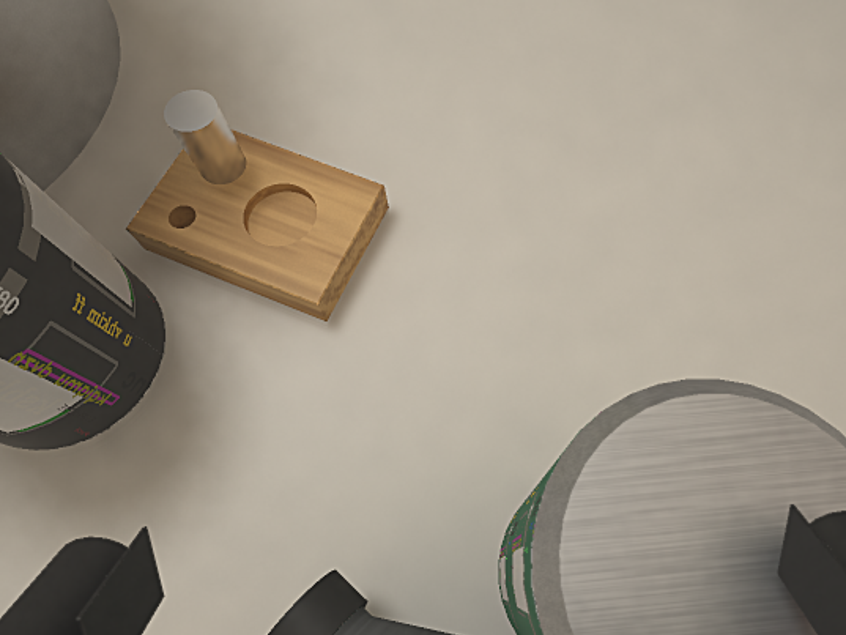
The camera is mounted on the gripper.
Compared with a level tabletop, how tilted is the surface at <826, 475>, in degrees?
0

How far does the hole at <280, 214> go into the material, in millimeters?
6

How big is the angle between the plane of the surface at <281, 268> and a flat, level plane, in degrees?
0

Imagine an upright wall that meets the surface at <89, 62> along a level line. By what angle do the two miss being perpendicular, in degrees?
83

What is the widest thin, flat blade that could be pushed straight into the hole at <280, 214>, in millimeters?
28

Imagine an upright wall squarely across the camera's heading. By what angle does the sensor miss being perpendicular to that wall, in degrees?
23

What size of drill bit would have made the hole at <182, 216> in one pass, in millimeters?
10

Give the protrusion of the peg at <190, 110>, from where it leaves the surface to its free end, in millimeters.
32

